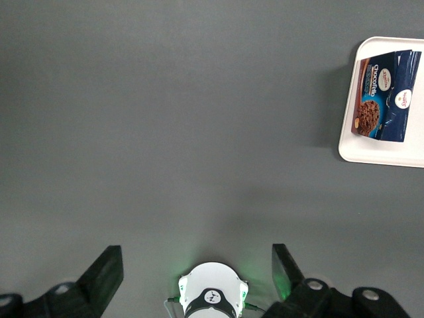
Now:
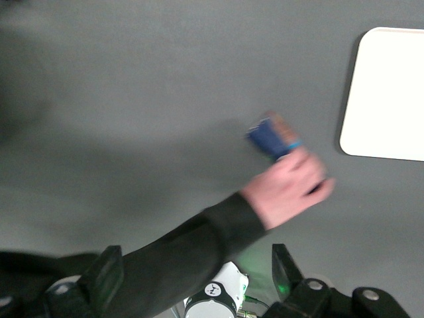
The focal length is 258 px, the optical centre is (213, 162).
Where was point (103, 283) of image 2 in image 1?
on the gripper
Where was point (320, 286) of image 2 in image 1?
on the gripper
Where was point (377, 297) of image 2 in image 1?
on the gripper
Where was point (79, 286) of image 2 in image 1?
on the gripper
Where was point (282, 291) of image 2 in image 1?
on the gripper
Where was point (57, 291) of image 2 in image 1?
on the gripper
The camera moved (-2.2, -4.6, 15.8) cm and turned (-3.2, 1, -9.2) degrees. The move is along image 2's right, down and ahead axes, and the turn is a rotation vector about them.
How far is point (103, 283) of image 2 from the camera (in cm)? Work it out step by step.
Same point in image 1: it moves with the camera, so can't triangulate
Depth ≈ 12.4 cm
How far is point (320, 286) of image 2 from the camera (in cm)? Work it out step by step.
Same point in image 1: it moves with the camera, so can't triangulate
Depth ≈ 10.1 cm
